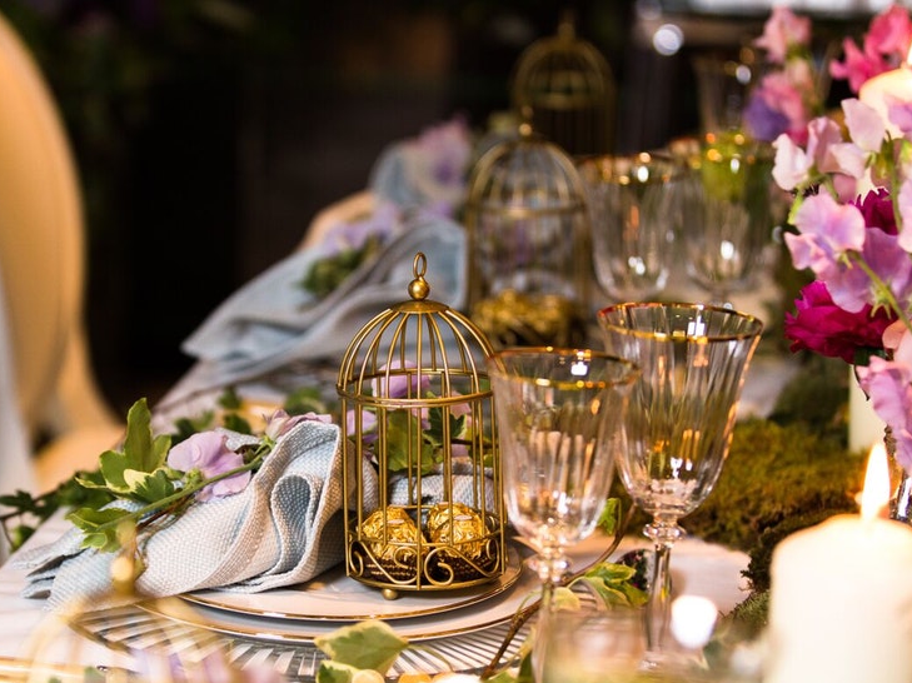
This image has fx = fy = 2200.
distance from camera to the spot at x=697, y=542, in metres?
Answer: Roughly 1.171 metres.
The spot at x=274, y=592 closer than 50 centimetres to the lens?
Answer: no
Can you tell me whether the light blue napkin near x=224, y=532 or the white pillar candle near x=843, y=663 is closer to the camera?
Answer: I'd say the white pillar candle.
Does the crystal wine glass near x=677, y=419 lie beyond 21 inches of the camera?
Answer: yes
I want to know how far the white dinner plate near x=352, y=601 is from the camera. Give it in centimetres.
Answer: Close to 102.6 centimetres.
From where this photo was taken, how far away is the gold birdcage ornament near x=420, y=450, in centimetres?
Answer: 105.4 centimetres, roughly.
